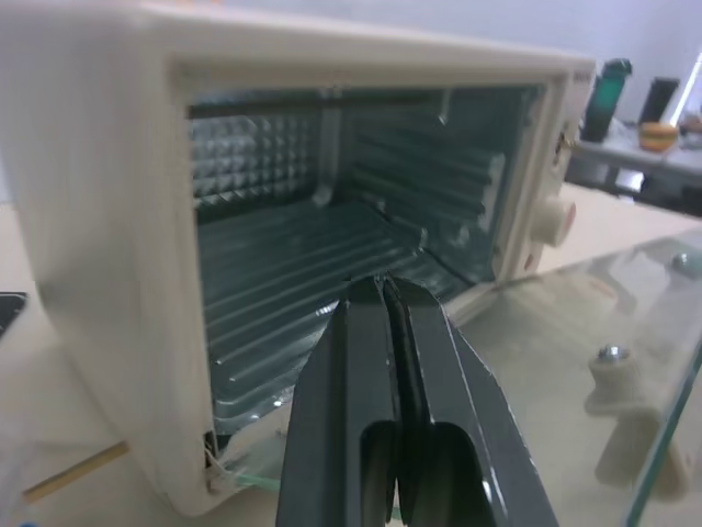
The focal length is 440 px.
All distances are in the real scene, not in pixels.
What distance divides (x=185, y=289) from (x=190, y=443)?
0.201ft

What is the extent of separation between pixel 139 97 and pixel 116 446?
0.186m

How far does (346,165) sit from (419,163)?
0.092 meters

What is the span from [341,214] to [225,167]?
0.370 ft

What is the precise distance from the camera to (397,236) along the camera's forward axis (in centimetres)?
38.6

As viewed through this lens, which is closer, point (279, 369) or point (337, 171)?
point (279, 369)

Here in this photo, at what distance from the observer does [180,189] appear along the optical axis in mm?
115

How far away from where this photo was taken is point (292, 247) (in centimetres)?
34.7

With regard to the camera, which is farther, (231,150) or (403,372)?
(231,150)

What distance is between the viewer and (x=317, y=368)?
0.069 metres

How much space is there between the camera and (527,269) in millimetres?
348

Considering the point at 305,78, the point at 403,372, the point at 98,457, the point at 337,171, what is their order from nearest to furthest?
the point at 403,372 → the point at 305,78 → the point at 98,457 → the point at 337,171

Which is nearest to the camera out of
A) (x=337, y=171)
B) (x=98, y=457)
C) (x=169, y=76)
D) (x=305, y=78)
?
(x=169, y=76)

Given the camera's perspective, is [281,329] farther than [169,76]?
Yes

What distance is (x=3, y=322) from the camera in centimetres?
28.7

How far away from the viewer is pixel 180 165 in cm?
11.2

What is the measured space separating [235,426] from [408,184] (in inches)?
10.53

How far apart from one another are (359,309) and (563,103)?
0.262m

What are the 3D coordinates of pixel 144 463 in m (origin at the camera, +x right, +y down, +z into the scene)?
(-0.095, 0.091, 0.196)

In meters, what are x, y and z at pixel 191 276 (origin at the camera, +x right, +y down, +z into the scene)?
(-0.047, 0.003, 0.128)

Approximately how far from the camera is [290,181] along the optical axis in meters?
0.417

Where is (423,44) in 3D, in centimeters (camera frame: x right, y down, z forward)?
(2.7, -8.1, 15.8)

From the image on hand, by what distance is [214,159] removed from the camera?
36.0 centimetres
